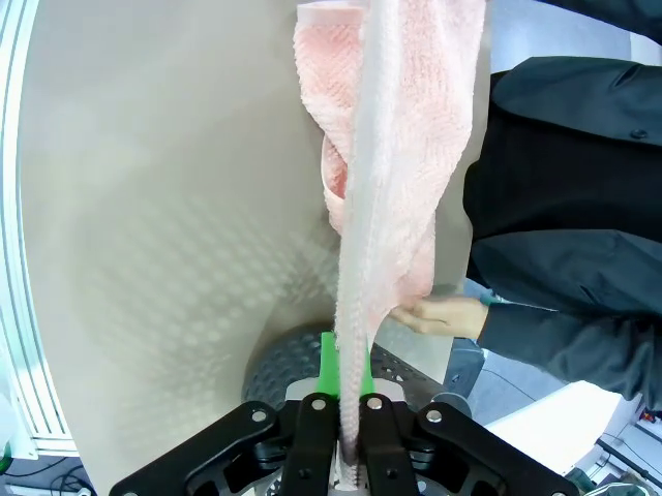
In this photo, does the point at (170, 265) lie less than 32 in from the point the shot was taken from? Yes
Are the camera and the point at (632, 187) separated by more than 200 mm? Yes
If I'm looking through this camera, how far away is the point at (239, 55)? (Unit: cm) 35.3 cm
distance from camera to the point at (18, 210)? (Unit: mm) 409 mm
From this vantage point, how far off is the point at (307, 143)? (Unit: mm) 411 mm
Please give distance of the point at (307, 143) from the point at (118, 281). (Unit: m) 0.263 m
